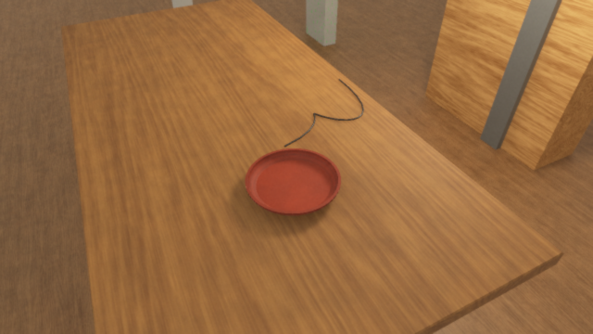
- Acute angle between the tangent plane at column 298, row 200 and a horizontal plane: 0°
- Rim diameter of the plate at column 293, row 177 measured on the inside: 0.153 m
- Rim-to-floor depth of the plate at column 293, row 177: 0.015 m
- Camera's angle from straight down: 49°
